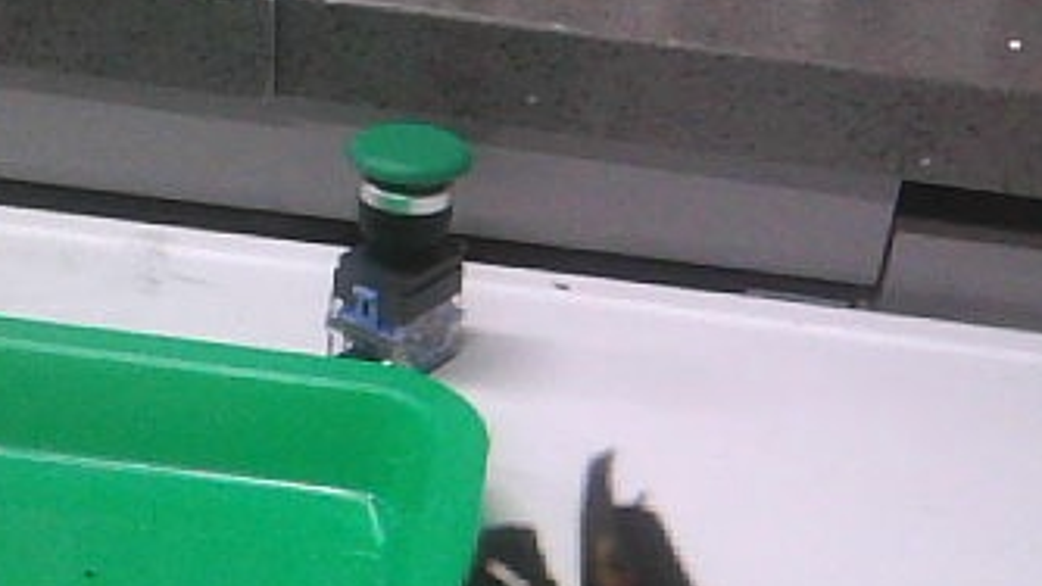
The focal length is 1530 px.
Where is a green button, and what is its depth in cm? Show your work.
Pixel: (400, 154)
Opposite edges: (350, 155), (472, 155)
Apparent size = 472 − 350 = 122 px
Real size ≈ 3.7 cm
Distance from the camera = focal length × real size ÷ apparent size = 1530 × 3.7 ÷ 122 = 46.4 cm
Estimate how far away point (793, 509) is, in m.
0.45
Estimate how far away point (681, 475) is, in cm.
45.8
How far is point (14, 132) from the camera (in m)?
0.56
